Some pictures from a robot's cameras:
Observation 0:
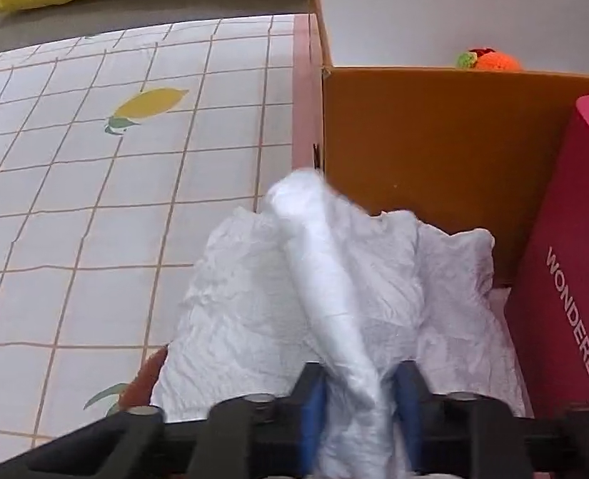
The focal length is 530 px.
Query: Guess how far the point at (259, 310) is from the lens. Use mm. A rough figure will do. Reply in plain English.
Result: From the lens, the point at (259, 310) is about 147 millimetres away.
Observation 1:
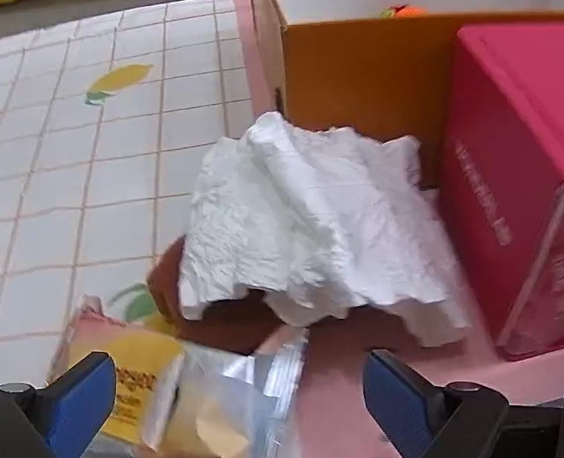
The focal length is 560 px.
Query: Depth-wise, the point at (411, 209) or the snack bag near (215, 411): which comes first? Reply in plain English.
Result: Measured from the camera, the closer of the point at (411, 209) and the snack bag near (215, 411) is the snack bag near (215, 411).
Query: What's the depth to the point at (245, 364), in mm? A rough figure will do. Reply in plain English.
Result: Relative to the camera, the point at (245, 364) sits at a depth of 217 millimetres.
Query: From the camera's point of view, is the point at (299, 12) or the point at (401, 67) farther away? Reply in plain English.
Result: Of the point at (401, 67) and the point at (299, 12), the more distant from the viewpoint is the point at (299, 12).
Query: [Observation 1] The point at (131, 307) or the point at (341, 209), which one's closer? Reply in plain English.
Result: Of the point at (341, 209) and the point at (131, 307), the one in front from the camera's view is the point at (341, 209).
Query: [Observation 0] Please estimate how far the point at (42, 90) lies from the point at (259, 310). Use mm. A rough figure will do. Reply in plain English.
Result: The point at (42, 90) and the point at (259, 310) sit about 363 millimetres from each other.
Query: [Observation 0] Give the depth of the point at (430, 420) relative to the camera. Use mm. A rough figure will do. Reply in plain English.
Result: The point at (430, 420) sits 96 millimetres from the camera.
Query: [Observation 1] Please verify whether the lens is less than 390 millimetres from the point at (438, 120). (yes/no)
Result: yes
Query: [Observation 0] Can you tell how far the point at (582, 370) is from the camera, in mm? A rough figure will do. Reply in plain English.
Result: The distance from the camera to the point at (582, 370) is 158 millimetres.
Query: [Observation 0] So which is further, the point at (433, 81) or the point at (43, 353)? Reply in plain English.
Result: Of the pair the point at (433, 81) and the point at (43, 353), the one farther out is the point at (43, 353).
